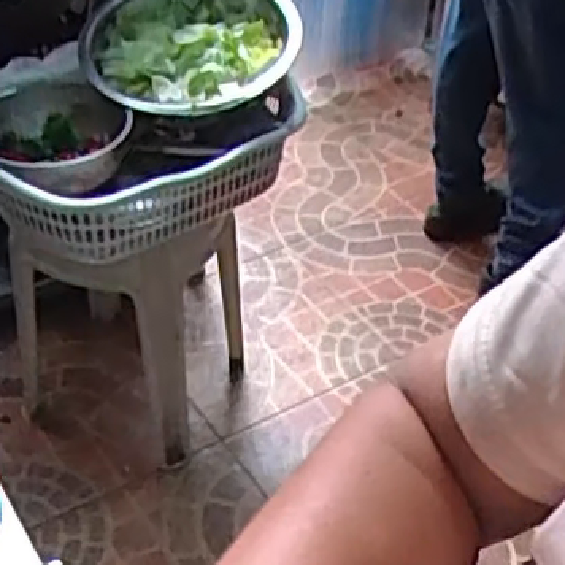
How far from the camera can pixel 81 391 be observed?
1.654 m

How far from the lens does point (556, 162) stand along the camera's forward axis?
184.6cm

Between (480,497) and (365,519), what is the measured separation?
61 mm

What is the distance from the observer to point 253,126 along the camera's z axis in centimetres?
137.8

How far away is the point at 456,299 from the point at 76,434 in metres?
0.808

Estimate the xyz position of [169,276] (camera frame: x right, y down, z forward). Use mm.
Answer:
(-164, -8, 1387)

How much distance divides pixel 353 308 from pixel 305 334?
0.126 m

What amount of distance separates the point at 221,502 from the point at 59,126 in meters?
0.650

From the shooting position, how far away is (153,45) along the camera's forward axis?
135.1 centimetres

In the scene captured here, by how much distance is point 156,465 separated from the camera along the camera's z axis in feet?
5.119

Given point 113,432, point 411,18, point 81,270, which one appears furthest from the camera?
point 411,18

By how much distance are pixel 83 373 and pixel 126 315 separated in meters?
0.178

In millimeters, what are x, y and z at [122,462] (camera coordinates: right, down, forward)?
(-266, 300, 1574)

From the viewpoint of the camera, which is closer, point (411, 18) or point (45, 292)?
point (45, 292)

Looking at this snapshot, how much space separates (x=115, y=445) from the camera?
159.7 cm

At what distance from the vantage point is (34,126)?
1.267m

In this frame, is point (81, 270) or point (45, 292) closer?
point (81, 270)

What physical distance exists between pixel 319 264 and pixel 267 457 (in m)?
0.498

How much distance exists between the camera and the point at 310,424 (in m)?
1.642

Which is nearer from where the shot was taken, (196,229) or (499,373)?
(499,373)

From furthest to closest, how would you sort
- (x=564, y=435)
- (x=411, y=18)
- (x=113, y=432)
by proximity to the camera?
(x=411, y=18), (x=113, y=432), (x=564, y=435)

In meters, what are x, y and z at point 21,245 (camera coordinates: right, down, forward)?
(-0.356, -0.051, 1.304)

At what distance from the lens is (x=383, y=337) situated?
1.824 m
